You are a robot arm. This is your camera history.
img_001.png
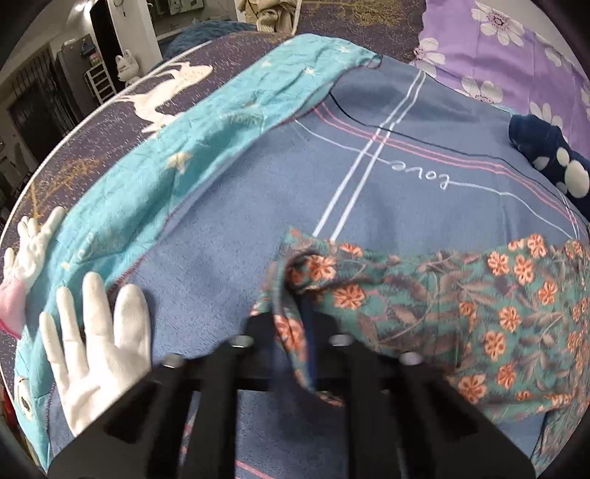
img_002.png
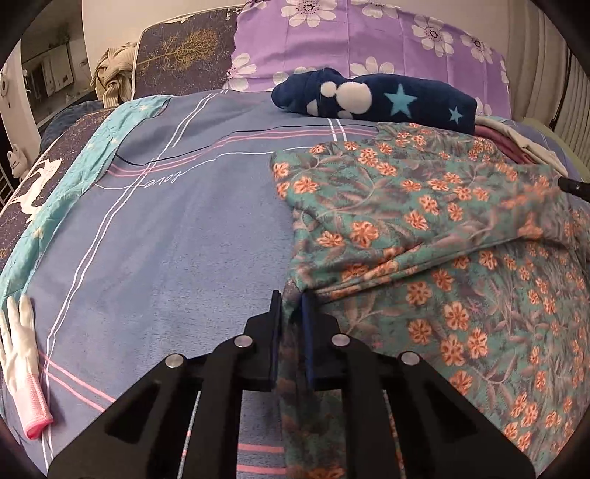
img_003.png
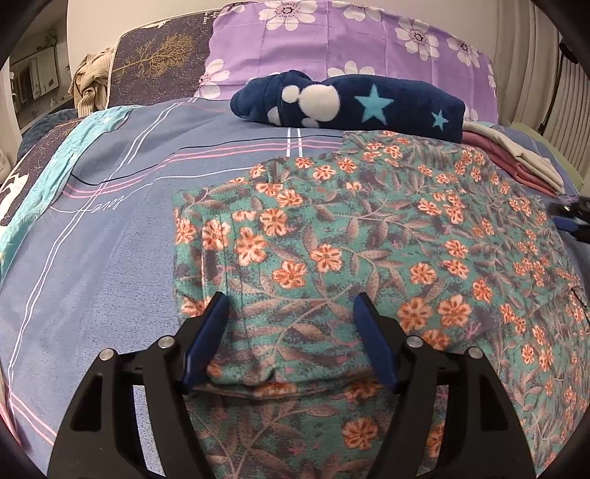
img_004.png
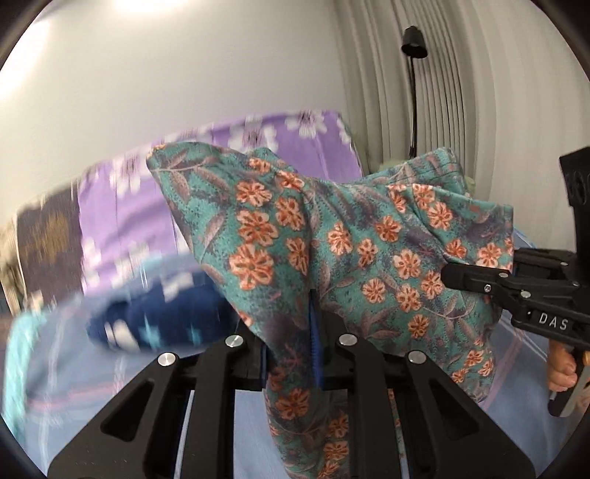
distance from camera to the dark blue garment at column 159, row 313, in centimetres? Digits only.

31.8

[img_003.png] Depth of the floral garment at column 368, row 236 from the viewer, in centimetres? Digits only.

14.3

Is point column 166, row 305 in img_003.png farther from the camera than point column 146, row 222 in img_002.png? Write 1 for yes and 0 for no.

0

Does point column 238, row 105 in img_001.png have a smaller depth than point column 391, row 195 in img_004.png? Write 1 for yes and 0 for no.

0

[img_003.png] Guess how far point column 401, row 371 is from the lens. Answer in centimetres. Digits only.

6.1

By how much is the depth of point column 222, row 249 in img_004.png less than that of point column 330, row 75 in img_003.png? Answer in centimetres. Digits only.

59.8

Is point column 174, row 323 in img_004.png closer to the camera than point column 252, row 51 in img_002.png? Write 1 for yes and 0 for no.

1

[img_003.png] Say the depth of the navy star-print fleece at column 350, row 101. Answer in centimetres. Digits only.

26.7

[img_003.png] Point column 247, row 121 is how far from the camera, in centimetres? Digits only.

35.4

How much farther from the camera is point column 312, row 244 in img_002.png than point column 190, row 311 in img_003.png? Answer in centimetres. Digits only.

4.3

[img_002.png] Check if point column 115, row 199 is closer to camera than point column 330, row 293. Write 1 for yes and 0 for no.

0

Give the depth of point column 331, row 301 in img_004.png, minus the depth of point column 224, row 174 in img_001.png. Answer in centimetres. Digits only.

-5.4

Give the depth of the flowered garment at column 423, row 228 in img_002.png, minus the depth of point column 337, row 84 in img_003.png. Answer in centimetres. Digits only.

-12.3

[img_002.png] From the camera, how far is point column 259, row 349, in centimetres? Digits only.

7.6

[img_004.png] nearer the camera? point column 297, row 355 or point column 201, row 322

point column 297, row 355

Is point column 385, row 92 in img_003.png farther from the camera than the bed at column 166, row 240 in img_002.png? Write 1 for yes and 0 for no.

1

